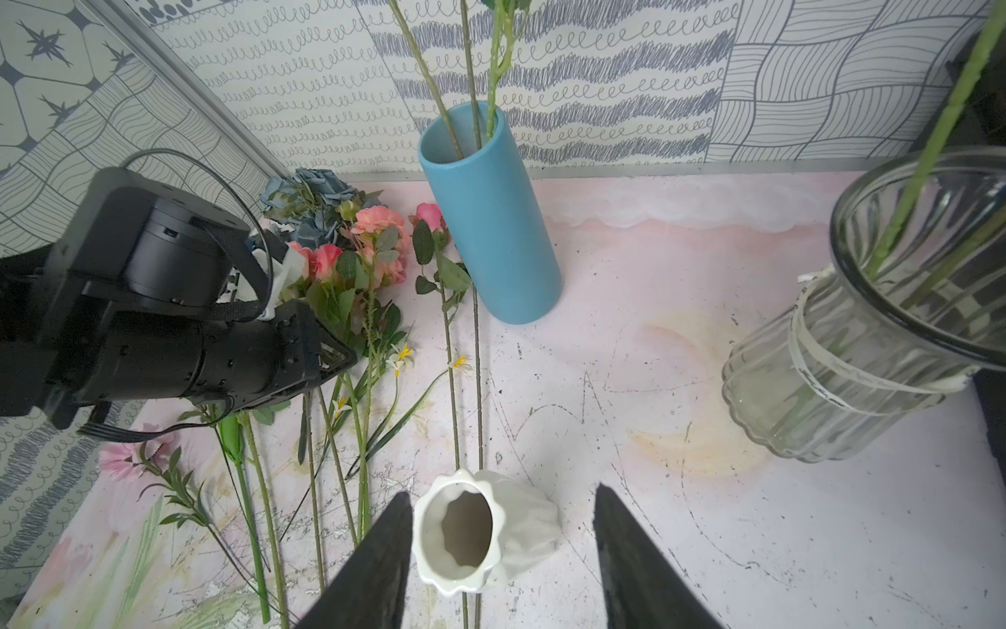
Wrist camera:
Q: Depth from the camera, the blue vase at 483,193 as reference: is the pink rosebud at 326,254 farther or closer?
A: Farther.
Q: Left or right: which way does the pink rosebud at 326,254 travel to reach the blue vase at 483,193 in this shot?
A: Right.
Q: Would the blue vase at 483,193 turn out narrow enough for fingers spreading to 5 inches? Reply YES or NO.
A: YES.
